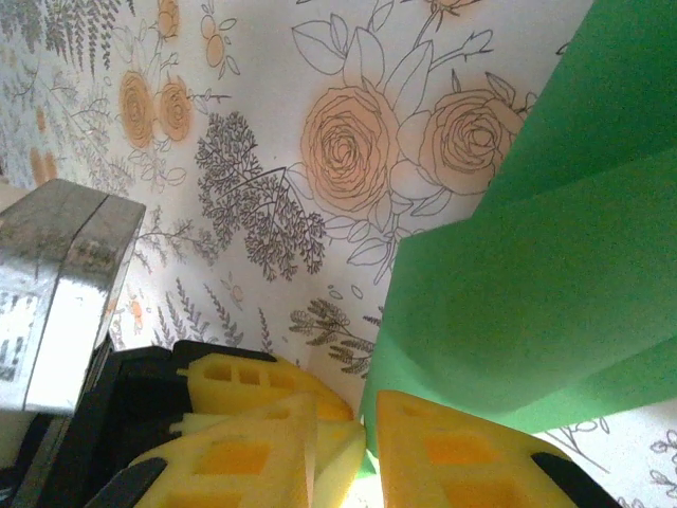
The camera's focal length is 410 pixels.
Input: Could you check if the point at (x=447, y=452) is closer to the camera than 18 cm? True or false?
Output: true
Input: What's the distance to the point at (x=615, y=181) from the camera position in centimetres?
Output: ~7.5 cm
Input: Out of the point at (x=462, y=302) and the point at (x=142, y=258), which is closer in?
Output: the point at (x=462, y=302)
Input: What's the depth to the point at (x=90, y=202) in centimetres?
Output: ~10.1 cm
Input: Judging from the image, how far is the point at (x=238, y=339) from the point at (x=241, y=437) in centimetres?
Output: ~13.1 cm
Input: Which one is less deep in the scene, the point at (x=238, y=339) or the point at (x=241, y=437)?
Output: the point at (x=241, y=437)
